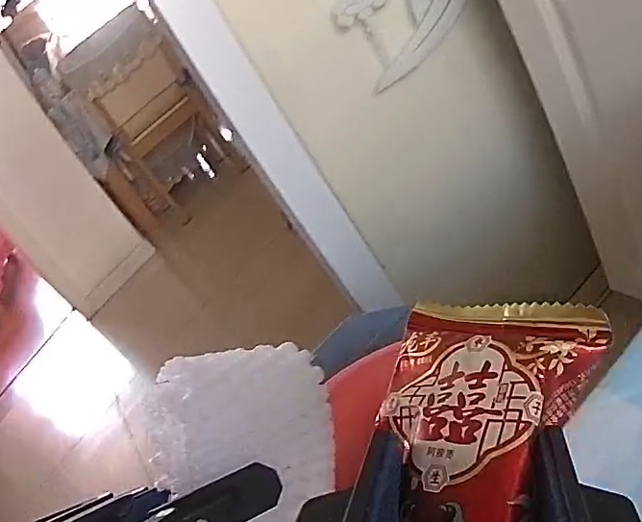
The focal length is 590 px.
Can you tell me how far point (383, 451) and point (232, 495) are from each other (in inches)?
4.53

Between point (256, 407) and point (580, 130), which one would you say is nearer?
point (256, 407)

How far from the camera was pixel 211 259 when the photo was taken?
2.157 m

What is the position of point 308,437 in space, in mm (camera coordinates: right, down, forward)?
(-6, 67, 222)

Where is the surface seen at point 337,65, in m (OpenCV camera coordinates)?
(0.012, -0.224, 0.661)

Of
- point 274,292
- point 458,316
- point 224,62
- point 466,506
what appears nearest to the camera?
point 466,506

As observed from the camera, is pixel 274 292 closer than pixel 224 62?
No

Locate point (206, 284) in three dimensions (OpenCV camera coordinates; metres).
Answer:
(-0.403, 0.075, 2.034)

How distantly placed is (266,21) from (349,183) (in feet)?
0.710

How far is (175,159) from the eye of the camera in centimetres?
269.5

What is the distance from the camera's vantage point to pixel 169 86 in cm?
240.4

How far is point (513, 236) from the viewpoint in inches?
33.28

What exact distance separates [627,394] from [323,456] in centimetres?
11.9

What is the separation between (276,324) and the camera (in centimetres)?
159.7

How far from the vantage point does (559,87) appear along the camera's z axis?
636 millimetres

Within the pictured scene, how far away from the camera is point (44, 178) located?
2.280m

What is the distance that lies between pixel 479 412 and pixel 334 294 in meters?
1.423

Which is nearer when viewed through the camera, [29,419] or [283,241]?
[283,241]

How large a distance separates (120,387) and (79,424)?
0.219 m

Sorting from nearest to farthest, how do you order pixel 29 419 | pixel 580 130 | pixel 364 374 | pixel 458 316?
pixel 458 316, pixel 364 374, pixel 580 130, pixel 29 419

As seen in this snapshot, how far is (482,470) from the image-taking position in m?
0.101

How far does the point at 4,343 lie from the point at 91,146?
1471 millimetres

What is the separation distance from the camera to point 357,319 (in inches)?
20.17
